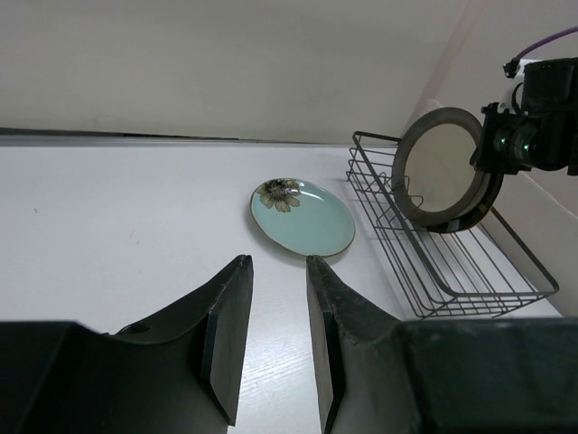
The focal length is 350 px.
Q1. Where along the depth axis is the spot at x=415, y=185, counting from the camera? (Unit: centimeters)
A1. 69.8 centimetres.

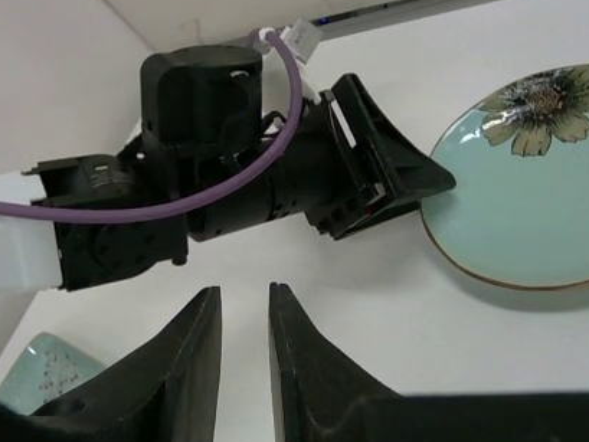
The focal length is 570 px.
Q2. Where along the depth axis is the spot at x=342, y=216, counting from the camera? (Unit: centimeters)
A2. 41.8 centimetres.

